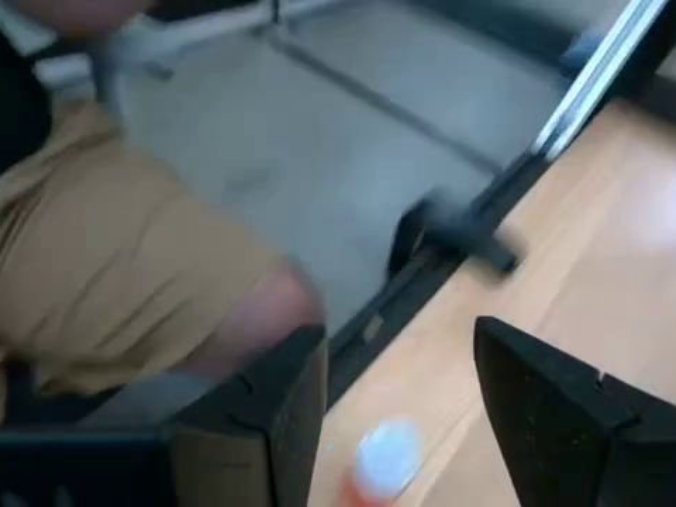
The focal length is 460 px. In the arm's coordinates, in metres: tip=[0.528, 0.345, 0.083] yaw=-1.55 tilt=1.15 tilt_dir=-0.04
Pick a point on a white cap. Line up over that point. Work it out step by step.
White cap: at (389, 452)
Spot straight below the gripper: (358, 455)
Offset right in the picture ≈ 0.003 m
Offset up in the picture ≈ -0.016 m
Picture right, in the arm's axes = (cos(yaw), sin(yaw)) = (cos(-1.55), sin(-1.55)) = (0.021, -1.000)
Picture up, in the arm's axes = (-sin(yaw), cos(yaw)) = (1.000, 0.021)
Move = offset right × picture right + offset up × picture up = 0.003 × (0.021, -1.000) + (-0.016) × (1.000, 0.021) = (-0.016, -0.003) m
Goal = tip + move = (0.528, 0.345) + (-0.016, -0.003) = (0.512, 0.342) m
Distance to move = √((-0.016)² + (-0.003)²) = 0.016 m
Lined up before the move (within 0.02 m)? 0.016 < 0.02, so yes
